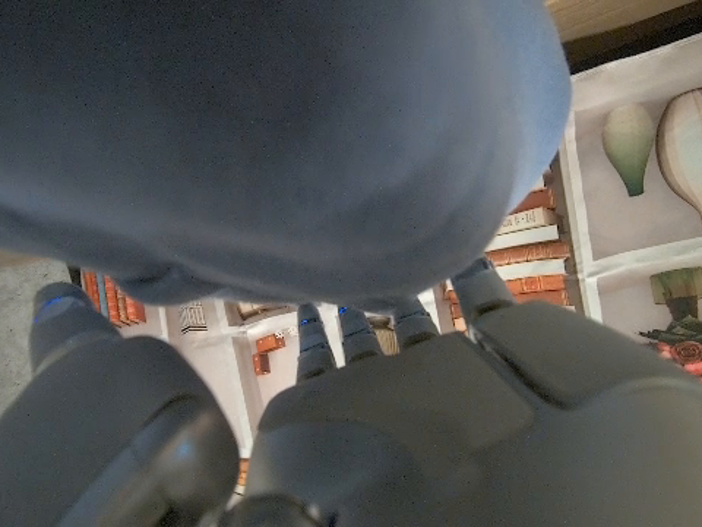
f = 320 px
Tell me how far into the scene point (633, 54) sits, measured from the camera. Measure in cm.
~38.2 centimetres
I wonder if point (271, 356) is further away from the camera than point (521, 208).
yep
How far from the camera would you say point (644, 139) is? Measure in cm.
~38.1 centimetres
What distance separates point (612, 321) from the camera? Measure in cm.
~39.7 centimetres
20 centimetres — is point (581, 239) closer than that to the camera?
nope
